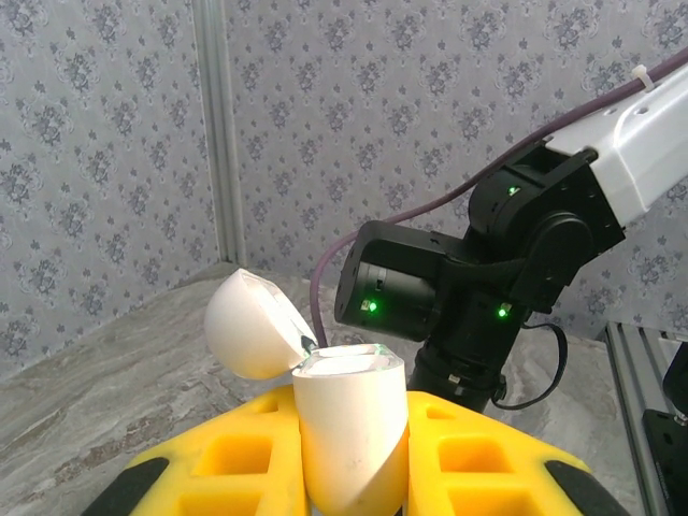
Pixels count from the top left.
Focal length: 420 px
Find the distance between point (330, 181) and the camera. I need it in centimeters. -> 79cm
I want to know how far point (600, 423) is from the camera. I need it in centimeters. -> 47cm
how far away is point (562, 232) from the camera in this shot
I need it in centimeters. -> 23cm
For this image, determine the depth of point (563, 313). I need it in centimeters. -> 70cm
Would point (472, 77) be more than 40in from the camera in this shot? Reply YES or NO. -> NO
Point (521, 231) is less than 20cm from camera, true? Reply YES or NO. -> NO
